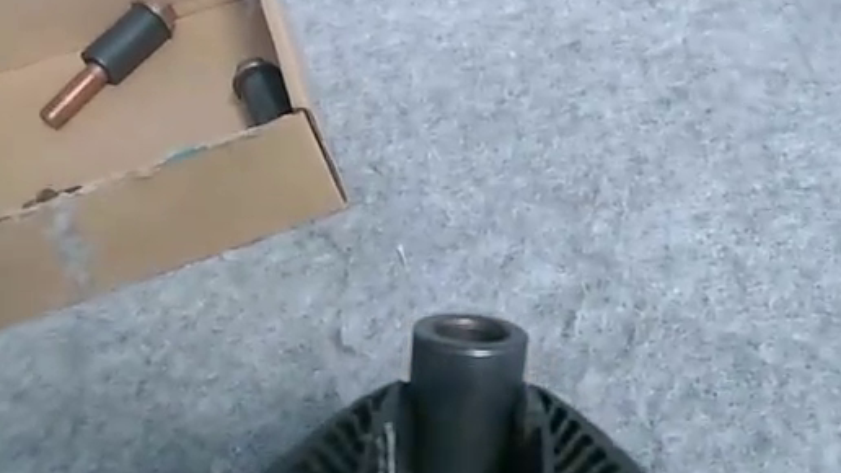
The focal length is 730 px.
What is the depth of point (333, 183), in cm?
25.7
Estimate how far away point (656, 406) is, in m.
0.213
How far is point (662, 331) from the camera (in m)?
0.227
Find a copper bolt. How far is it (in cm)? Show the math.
Position in the image: (82, 88)
Edge pixels: (47, 123), (102, 68)
Size in pixels = √((102 − 47)² + (123 − 68)²) = 78 px
Actual size ≈ 3.2 cm
Depth = focal length × actual size ÷ size in pixels = 730 × 3.2 ÷ 78 = 29.9 cm
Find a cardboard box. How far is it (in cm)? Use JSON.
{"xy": [162, 175], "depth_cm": 22.8}
